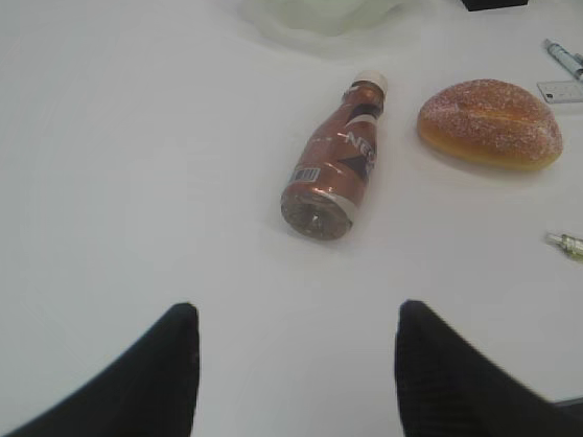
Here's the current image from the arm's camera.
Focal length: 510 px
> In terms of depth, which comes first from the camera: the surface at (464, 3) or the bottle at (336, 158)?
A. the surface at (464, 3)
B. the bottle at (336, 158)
B
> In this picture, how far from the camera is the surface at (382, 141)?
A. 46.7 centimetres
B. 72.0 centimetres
A
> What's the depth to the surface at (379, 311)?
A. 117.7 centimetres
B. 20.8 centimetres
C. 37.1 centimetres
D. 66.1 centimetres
C
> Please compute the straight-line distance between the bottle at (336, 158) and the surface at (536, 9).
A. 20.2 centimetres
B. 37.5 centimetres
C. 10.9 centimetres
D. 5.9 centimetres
B
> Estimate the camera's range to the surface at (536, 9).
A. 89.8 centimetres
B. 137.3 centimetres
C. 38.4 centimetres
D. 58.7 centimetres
D
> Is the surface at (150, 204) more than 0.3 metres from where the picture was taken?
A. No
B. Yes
B
